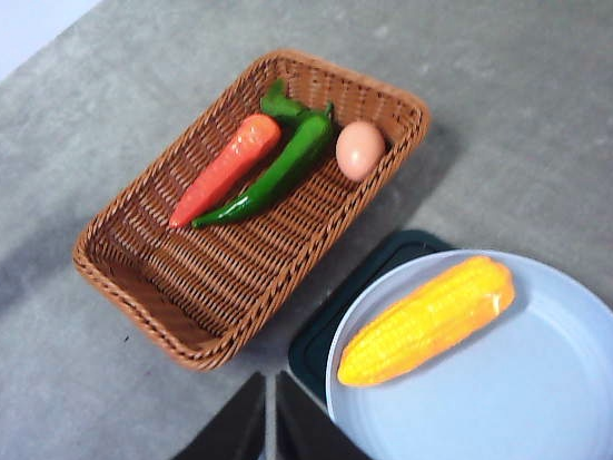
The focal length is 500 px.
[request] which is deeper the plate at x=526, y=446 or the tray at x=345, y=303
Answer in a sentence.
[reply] Of the plate at x=526, y=446 and the tray at x=345, y=303, the one sitting further away is the tray.
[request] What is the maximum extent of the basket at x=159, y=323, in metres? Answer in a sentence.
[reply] The length of the basket at x=159, y=323 is about 0.287 m.
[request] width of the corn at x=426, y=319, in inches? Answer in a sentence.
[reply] The physical width of the corn at x=426, y=319 comes out to 1.8 in.
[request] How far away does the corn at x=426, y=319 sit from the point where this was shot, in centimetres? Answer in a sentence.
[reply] The corn at x=426, y=319 lies at roughly 33.5 cm from the camera.
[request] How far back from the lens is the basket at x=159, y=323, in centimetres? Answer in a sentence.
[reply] The camera sees the basket at x=159, y=323 at a depth of 37.8 cm.
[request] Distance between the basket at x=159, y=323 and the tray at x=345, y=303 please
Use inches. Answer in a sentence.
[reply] The basket at x=159, y=323 and the tray at x=345, y=303 are 5.8 in apart.
